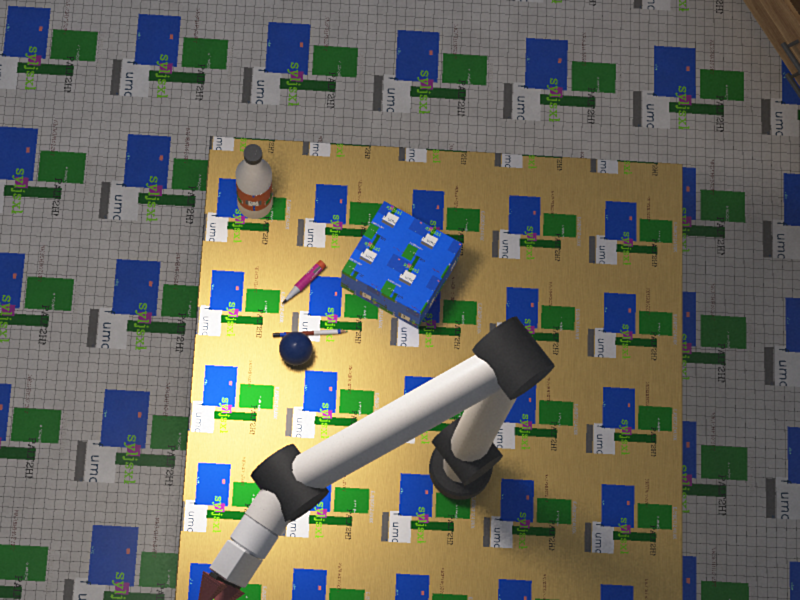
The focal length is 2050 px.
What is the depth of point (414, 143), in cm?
430.1
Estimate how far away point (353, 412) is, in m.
3.419
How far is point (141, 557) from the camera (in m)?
4.006
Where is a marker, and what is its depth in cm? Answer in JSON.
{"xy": [306, 279], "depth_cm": 346.9}
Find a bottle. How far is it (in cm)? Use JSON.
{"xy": [254, 184], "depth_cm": 337.0}
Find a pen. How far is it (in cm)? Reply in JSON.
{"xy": [312, 332], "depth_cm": 344.9}
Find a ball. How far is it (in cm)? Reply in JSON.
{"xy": [295, 348], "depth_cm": 339.0}
